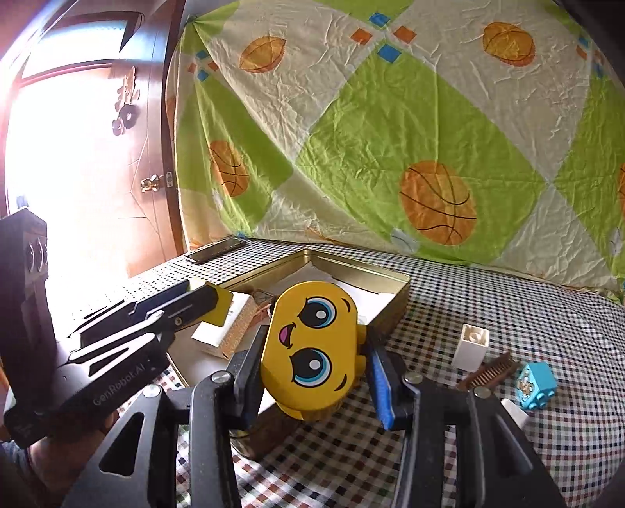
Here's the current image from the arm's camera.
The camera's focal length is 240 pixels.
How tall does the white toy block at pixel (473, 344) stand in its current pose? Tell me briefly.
Its top is 4.1 centimeters up.
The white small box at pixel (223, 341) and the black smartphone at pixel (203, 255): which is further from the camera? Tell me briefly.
The black smartphone is more distant.
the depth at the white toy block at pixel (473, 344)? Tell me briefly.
19.0 centimeters or so.
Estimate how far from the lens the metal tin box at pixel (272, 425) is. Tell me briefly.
Its depth is about 14.2 centimeters.
